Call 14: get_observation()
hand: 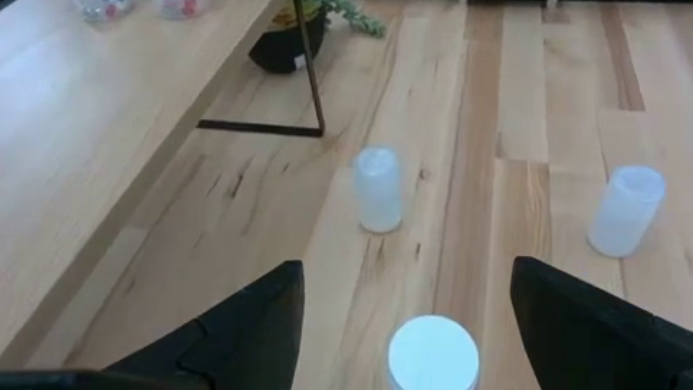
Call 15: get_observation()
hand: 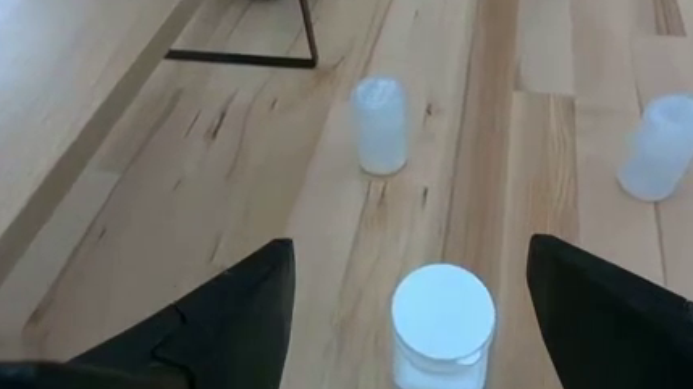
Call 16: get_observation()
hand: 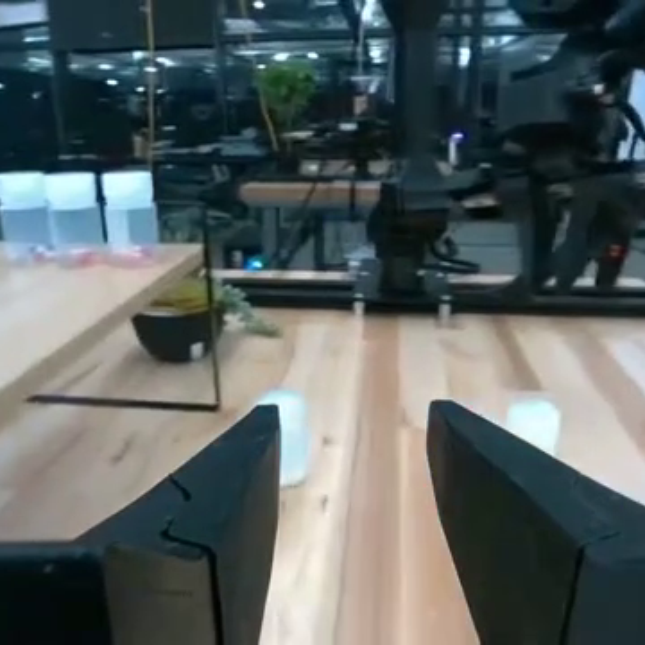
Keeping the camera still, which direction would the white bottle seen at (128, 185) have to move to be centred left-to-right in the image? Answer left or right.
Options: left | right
right
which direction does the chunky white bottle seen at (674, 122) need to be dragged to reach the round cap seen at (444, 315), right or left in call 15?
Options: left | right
left
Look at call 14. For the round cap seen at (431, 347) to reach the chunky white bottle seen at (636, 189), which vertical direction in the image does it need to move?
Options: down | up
up
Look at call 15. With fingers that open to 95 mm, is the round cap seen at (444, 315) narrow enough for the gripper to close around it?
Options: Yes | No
Yes
